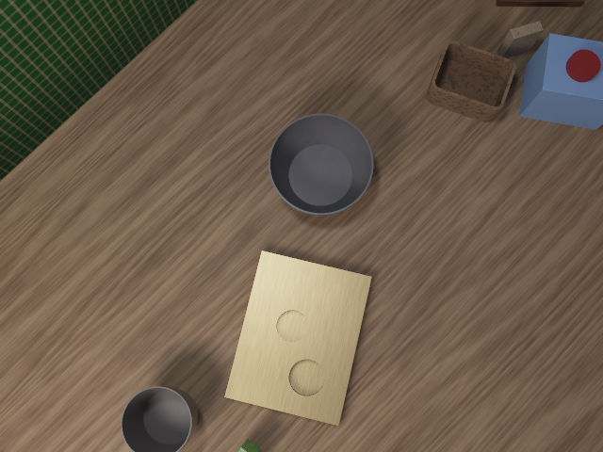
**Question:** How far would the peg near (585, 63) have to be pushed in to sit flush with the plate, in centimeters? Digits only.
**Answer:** 1

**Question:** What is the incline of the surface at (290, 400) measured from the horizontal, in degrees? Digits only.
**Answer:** 0

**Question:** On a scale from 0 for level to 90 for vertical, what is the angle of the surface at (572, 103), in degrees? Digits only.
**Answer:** 90

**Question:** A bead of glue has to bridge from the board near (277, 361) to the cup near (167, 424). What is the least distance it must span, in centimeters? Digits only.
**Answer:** 3

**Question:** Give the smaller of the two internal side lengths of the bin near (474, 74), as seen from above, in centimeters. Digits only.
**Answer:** 5

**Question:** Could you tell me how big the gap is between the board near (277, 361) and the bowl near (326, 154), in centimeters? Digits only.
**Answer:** 5

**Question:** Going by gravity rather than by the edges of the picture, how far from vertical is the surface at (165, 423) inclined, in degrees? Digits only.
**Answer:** 90

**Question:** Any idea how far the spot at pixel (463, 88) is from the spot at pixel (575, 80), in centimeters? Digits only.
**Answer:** 12

